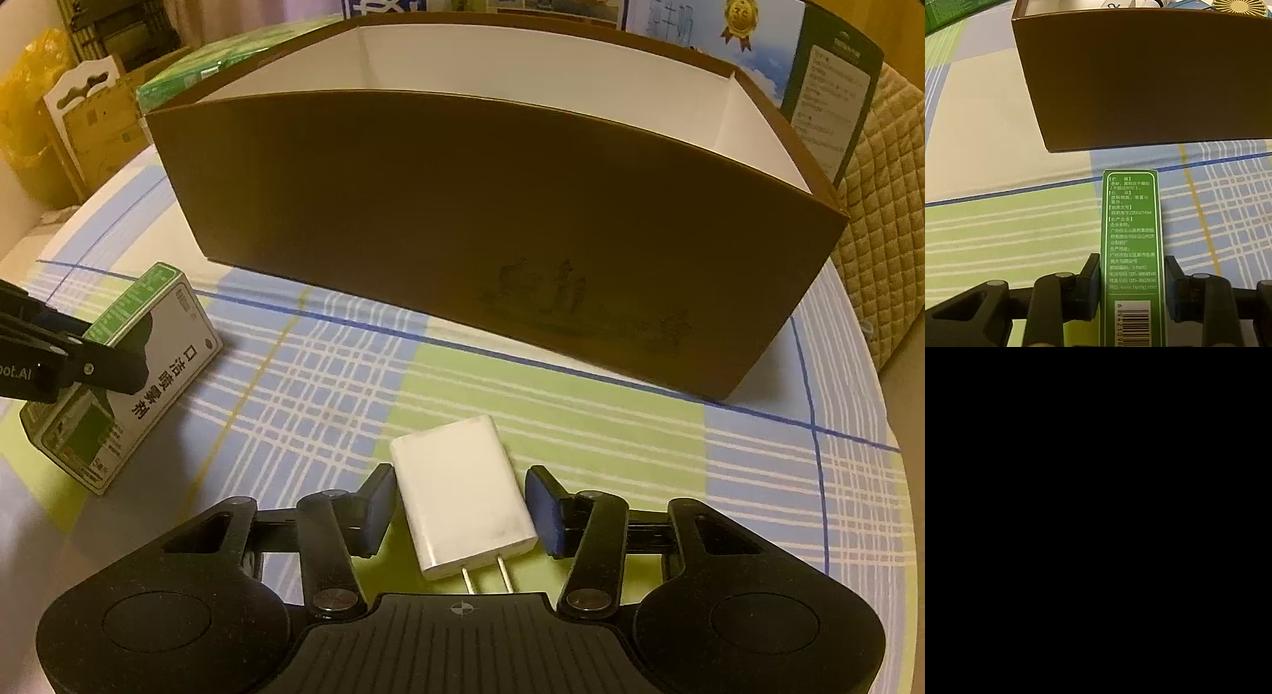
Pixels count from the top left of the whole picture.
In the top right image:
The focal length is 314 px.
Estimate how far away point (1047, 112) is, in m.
0.20
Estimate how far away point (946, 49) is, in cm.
29.6
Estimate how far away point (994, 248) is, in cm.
19.8
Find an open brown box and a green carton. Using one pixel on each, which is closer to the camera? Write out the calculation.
Open brown box: at (1225, 87), depth ~ 19.1 cm
Green carton: at (1133, 238), depth ~ 14.6 cm
Compare the depths: 14.6 < 19.1
Closer: green carton
